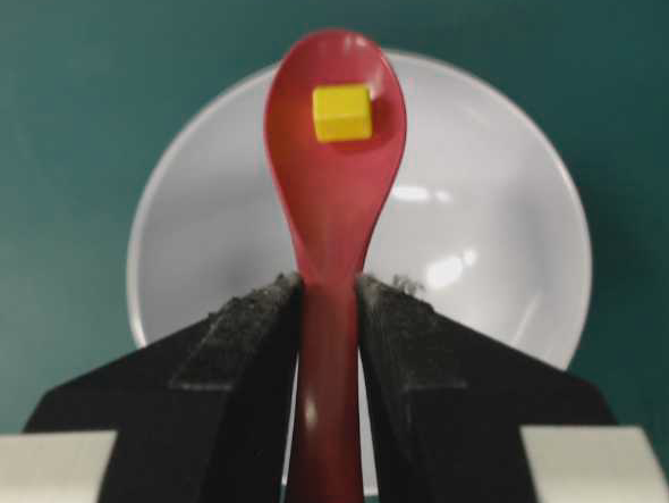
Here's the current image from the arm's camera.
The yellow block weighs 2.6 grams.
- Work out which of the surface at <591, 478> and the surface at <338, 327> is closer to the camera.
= surface at <591, 478>
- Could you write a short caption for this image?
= A gripper balances a little yellow block on a red spoon.
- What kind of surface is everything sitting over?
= It is a plain dark green or teal surface.
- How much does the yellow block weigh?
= 2.6 grams
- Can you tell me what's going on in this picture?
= A black gripper is holding a red spoon with a small yellow block in its bowl, above a round white dish.
